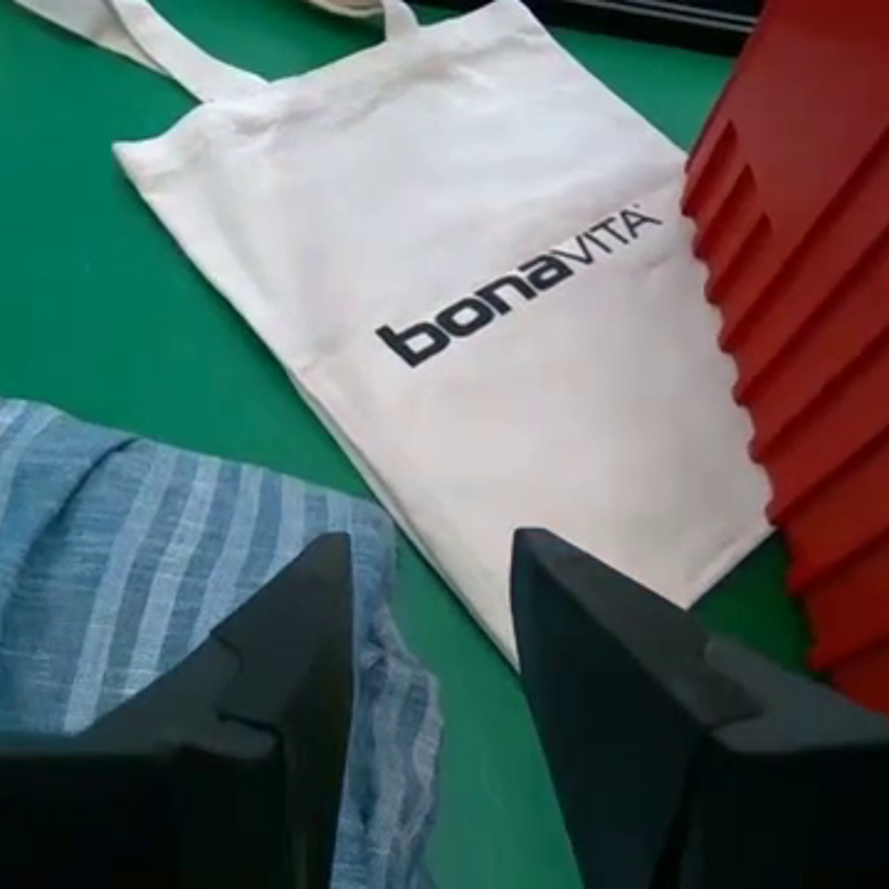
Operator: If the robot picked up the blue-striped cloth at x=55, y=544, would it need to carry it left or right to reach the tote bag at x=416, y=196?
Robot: Right.
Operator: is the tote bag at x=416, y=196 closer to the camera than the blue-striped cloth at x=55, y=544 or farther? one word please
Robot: Farther.
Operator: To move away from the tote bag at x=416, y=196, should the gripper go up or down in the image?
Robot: Down.
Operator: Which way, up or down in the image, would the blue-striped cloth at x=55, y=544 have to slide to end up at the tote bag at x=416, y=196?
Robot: Up.
